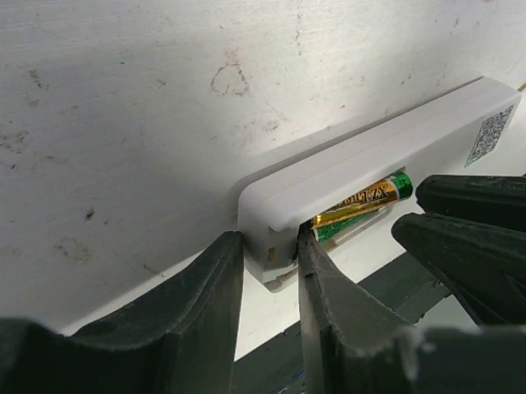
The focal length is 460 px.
Measured from the fingertips, the QR label is 12.0cm away.
